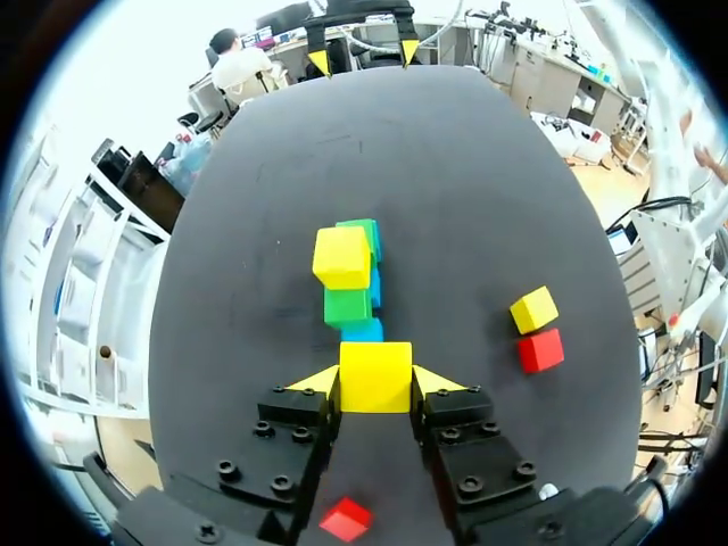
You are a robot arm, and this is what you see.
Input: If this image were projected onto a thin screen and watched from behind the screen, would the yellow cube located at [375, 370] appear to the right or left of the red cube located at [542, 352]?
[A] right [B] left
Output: A
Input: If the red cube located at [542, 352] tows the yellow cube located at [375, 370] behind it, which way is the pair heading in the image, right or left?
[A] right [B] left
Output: A
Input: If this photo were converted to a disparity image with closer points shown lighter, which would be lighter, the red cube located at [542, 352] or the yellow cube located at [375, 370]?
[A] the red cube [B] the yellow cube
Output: B
